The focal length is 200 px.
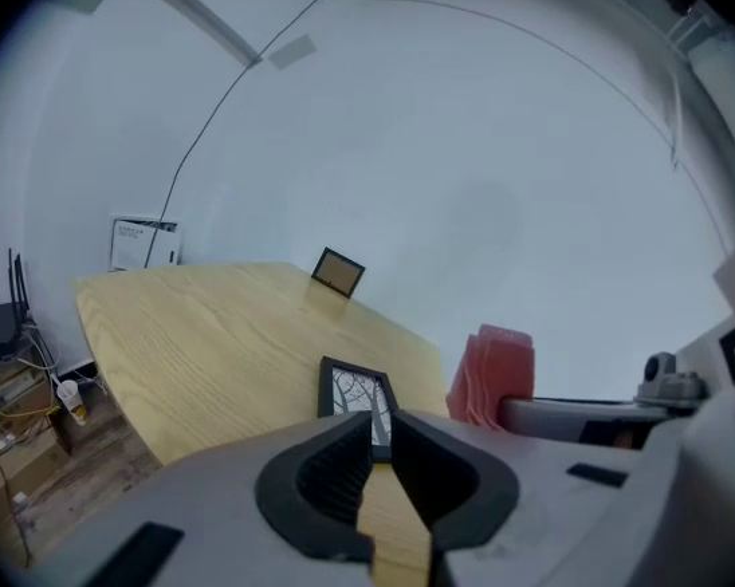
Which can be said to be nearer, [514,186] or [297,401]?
[297,401]

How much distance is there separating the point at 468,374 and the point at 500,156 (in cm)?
70.5

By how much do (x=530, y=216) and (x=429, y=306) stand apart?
428mm

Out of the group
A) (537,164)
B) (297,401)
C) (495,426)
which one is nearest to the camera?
(495,426)

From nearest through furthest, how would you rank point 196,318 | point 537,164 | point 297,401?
1. point 297,401
2. point 196,318
3. point 537,164

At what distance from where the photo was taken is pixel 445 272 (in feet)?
1.92

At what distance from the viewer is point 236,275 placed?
0.42 m

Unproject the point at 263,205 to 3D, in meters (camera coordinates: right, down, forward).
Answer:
(-0.392, -0.335, 0.697)

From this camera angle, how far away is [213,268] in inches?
15.78

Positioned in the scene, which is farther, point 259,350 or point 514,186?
point 514,186

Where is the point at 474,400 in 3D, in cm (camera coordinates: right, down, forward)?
(7.1, 7.1, 11.4)

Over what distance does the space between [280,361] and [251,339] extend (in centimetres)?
5.7

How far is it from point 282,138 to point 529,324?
1.09 metres

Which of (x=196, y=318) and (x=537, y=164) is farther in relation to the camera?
(x=537, y=164)

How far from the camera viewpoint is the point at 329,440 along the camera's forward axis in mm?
73

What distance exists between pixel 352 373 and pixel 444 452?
25.1 centimetres

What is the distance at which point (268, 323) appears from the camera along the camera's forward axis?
0.32 metres

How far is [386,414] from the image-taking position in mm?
238

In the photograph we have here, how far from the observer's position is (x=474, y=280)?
0.57 metres

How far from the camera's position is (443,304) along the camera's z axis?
59.9 cm

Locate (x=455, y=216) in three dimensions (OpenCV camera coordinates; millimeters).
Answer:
(260, -234, 559)

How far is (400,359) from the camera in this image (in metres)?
0.42

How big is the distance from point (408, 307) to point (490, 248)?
1.019 ft
